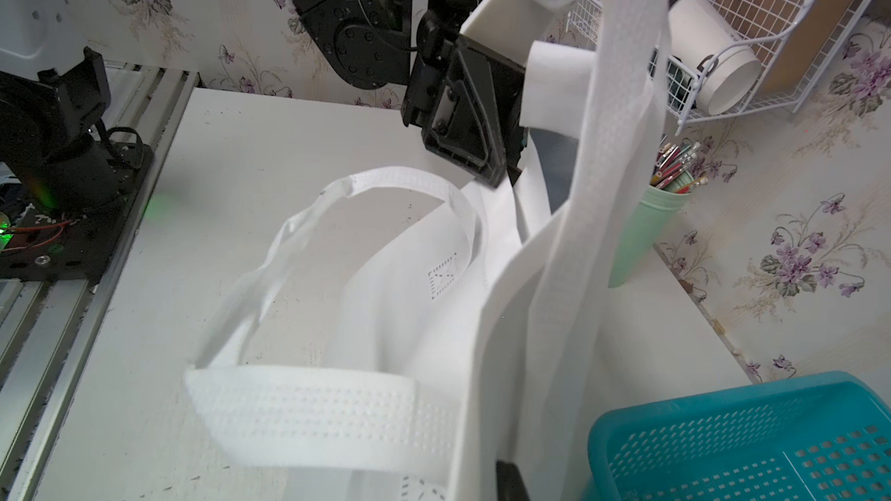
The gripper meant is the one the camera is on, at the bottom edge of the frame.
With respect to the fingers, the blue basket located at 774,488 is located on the right.
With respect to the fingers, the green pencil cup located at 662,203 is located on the right.
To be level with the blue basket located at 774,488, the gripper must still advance 18.3 centimeters.
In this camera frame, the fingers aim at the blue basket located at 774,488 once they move down.
